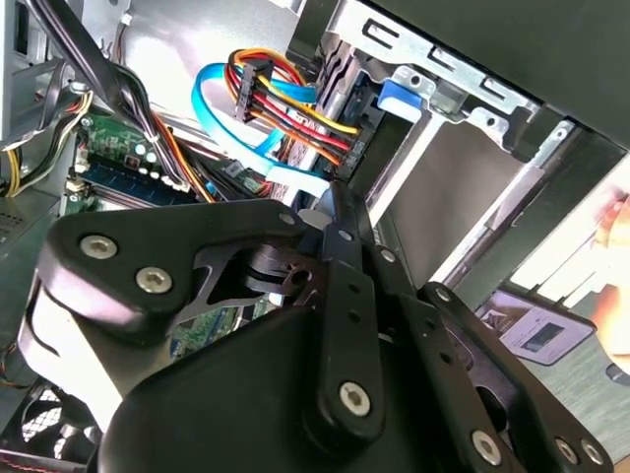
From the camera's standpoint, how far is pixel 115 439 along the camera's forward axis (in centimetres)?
5.3

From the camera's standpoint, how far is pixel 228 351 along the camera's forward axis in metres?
0.07

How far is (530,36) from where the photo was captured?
0.12 m

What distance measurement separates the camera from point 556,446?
0.08 m

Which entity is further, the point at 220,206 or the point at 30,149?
the point at 30,149

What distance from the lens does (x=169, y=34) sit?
0.904 feet

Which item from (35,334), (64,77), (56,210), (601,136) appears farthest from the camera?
(56,210)

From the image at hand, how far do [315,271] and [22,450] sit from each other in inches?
13.10

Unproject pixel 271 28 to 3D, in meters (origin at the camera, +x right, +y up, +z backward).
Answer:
(-0.030, 0.145, -0.273)

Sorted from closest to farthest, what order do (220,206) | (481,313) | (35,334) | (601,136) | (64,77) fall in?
(35,334)
(220,206)
(601,136)
(64,77)
(481,313)

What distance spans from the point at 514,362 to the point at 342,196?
0.08m

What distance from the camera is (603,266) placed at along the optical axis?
1.229 feet

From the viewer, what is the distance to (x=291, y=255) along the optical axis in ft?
0.36

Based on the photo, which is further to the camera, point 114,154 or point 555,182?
point 114,154

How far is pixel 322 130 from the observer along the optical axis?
0.513ft

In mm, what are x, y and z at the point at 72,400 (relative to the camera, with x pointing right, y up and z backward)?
(-213, -147, -340)

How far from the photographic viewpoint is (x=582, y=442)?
83 mm

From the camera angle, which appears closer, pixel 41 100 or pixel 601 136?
pixel 601 136

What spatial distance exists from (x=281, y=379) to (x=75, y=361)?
0.04 m

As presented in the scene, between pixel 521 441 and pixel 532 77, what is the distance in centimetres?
11.2

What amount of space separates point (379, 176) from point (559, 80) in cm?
7.4

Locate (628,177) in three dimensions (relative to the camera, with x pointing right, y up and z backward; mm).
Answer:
(283, 50, -346)
